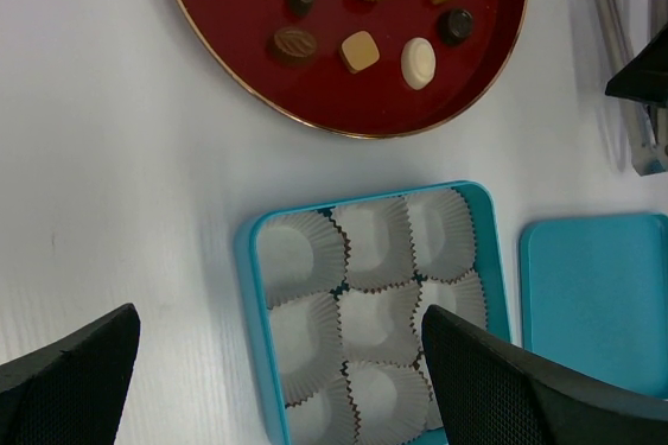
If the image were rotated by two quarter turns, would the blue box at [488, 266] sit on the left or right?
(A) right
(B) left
(B) left
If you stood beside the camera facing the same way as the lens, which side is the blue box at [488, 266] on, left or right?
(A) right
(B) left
(A) right
